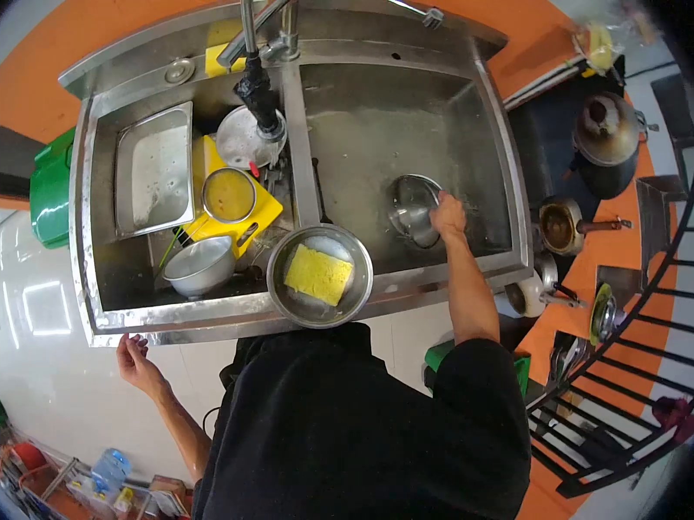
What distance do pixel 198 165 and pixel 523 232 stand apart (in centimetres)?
94.1

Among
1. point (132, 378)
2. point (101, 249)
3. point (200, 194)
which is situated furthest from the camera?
point (200, 194)

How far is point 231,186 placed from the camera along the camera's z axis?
2.126 ft

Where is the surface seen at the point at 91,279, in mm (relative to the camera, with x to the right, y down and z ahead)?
(-586, 44, 400)

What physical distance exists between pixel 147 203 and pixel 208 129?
10.88 inches

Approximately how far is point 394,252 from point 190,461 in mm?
657

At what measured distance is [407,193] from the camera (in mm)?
732

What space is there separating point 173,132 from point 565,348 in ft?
5.49

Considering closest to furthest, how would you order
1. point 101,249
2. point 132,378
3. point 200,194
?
1. point 132,378
2. point 101,249
3. point 200,194

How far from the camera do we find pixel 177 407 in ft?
1.18

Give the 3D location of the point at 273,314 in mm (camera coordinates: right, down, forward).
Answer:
(-139, 106, 490)

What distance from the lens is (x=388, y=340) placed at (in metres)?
1.46

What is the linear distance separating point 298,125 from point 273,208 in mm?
256

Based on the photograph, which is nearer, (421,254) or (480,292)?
(480,292)

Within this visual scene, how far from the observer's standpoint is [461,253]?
460 mm

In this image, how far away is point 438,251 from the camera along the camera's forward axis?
26.65 inches

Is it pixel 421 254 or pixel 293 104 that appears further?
pixel 421 254

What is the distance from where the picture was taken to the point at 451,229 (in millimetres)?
494

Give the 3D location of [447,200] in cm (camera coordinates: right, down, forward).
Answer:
(22.4, -13.0, 54.9)

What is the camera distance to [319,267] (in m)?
0.49

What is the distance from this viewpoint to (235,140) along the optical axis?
62.7 centimetres

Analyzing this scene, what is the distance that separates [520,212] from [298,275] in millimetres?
611
